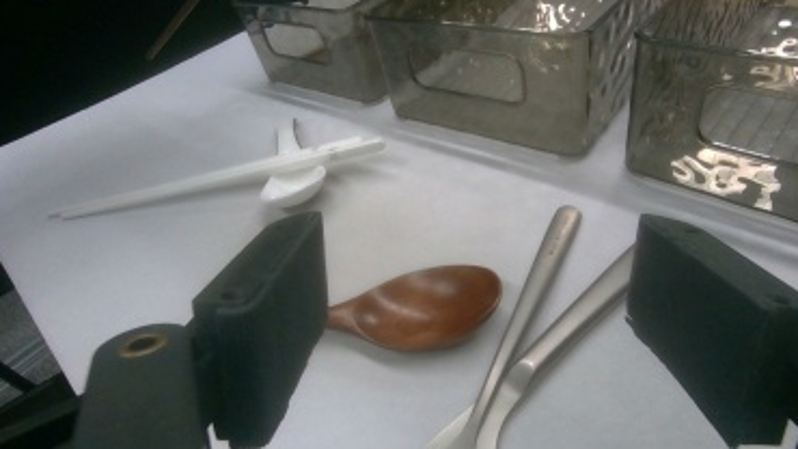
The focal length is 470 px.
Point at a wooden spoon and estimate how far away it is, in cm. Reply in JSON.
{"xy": [417, 314], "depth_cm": 19.5}
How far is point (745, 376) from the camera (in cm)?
6.8
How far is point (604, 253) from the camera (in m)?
0.222
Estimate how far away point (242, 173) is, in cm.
31.6
